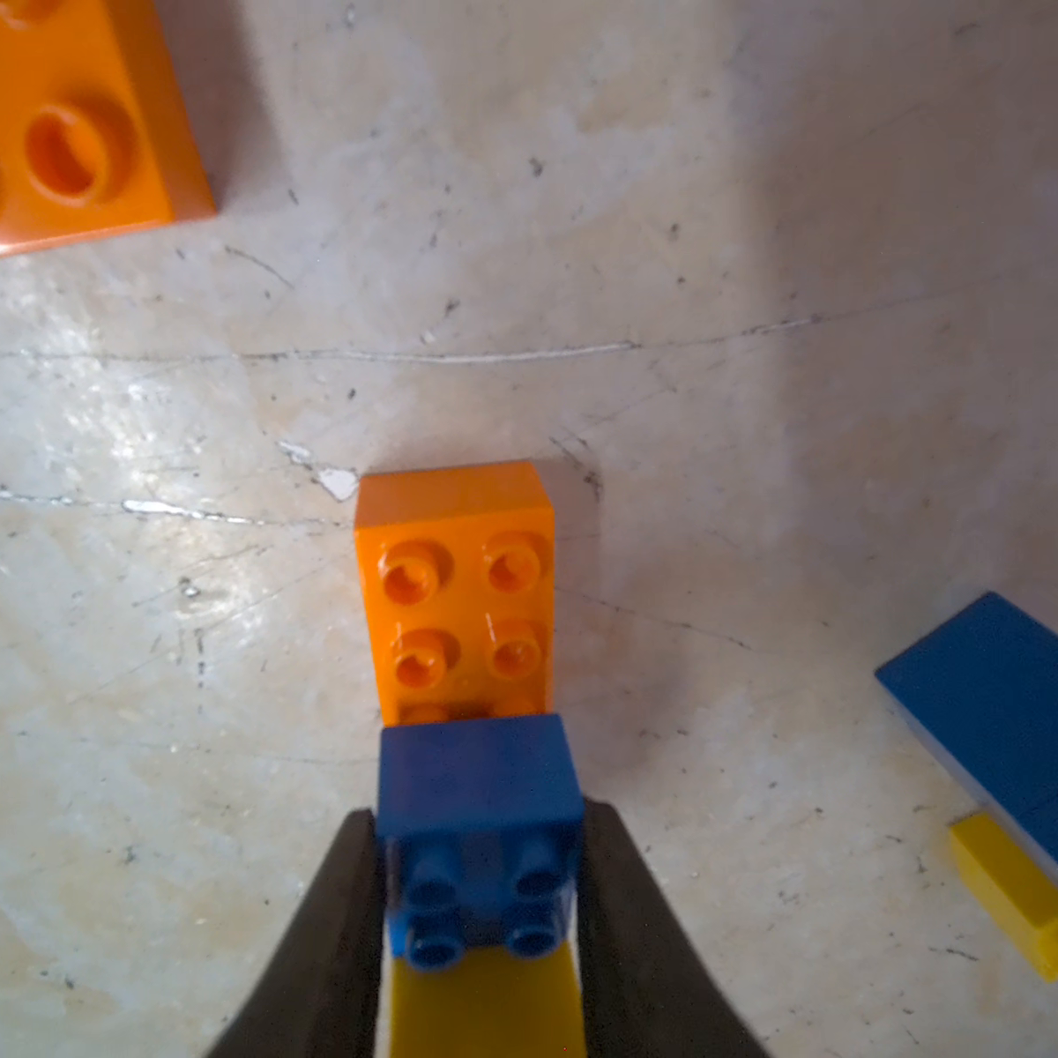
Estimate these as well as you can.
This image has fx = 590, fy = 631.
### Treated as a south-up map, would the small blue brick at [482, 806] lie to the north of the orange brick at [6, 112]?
yes

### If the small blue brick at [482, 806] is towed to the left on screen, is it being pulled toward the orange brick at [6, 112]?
yes

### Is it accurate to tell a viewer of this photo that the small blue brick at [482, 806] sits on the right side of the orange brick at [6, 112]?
yes

